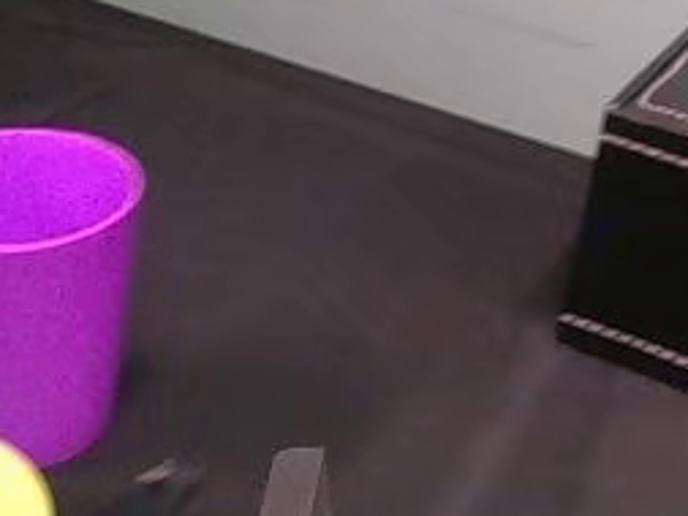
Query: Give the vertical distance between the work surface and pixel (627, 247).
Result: It's 4.8cm up.
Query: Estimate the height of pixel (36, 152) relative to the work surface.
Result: It's 7.5cm up.
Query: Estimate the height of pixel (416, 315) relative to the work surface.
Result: It's 0.0cm up.
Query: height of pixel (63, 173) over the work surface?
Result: It's 7.0cm up.
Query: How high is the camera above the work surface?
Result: The camera is at 23.8cm.
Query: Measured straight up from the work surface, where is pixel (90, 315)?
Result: Its height is 5.5cm.
